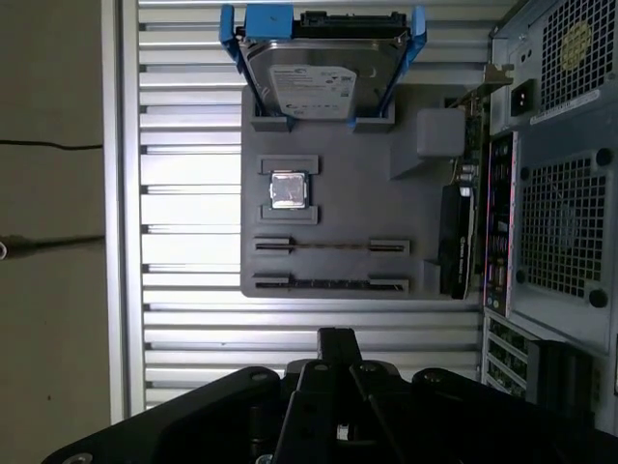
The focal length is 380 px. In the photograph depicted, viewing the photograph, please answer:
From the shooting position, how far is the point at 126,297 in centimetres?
38.5

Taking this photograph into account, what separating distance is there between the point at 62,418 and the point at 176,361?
1.201 meters

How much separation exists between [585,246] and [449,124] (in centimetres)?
11.4

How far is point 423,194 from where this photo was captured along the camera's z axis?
0.363 metres

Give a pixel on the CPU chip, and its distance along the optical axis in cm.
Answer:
[288,189], 35.5 cm

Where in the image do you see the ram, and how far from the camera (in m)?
(328,284), 0.368 m

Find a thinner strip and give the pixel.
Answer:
(328, 246)

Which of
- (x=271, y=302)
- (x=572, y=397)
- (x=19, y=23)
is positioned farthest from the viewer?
(x=19, y=23)

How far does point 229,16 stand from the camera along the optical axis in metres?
0.207

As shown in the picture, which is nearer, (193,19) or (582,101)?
(582,101)

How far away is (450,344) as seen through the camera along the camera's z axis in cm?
37.8

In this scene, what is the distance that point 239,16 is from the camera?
0.366 meters

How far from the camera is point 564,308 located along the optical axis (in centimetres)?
24.9

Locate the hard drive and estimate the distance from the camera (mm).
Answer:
[323, 81], 267 mm

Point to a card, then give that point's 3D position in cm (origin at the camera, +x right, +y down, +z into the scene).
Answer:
(456,243), at (11.6, 0.5, 30.1)

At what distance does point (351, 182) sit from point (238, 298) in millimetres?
158

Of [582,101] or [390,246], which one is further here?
[390,246]

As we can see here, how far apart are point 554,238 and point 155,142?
1.157 ft

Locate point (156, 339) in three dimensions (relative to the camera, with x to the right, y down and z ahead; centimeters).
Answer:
(-15.5, 10.4, 38.4)

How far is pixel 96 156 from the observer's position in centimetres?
119.2

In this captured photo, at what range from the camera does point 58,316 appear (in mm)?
1220

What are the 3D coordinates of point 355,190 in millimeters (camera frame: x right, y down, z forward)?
(44, -43, 364)

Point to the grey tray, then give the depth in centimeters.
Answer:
(338, 207), 36.5 centimeters
